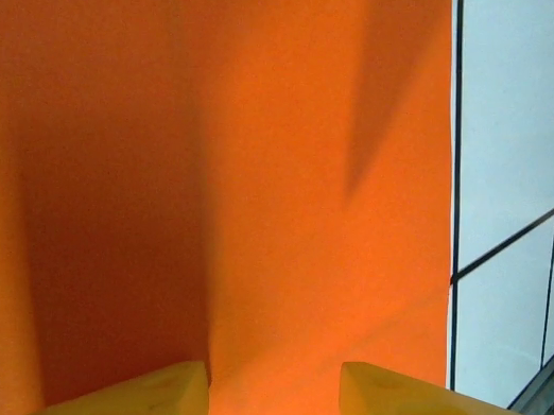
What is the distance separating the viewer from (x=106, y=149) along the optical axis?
73 mm

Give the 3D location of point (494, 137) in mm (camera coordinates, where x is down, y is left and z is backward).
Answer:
(-26, -82, -163)

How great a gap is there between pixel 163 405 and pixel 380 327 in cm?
8.4

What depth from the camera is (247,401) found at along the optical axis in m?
0.103

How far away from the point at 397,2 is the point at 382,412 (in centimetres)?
10.2

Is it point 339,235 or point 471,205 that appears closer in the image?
point 339,235

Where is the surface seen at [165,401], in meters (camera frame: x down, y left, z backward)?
(0.033, 0.019, -0.069)

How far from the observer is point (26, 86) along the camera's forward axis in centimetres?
6.4

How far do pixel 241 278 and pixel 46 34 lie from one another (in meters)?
0.060

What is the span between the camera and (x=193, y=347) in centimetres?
9.1

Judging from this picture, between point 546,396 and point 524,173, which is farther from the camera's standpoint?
point 546,396

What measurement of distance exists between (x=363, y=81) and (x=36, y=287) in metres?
0.089

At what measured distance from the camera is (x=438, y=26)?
0.129 meters

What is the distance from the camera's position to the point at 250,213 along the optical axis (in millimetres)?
95

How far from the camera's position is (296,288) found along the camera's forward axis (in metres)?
0.108

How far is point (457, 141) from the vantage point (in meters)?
0.147

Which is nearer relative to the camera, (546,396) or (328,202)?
(328,202)

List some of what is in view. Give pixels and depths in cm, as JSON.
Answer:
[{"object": "paper", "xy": [298, 131], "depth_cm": 10.0}]
